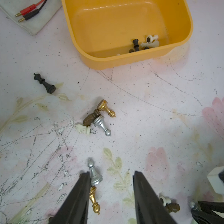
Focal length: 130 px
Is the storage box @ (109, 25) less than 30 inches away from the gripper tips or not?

Yes.

